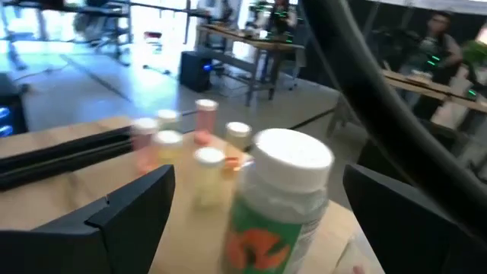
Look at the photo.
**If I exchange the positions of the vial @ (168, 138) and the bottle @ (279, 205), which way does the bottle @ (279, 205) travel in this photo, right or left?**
left

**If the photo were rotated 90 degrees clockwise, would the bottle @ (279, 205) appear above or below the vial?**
below

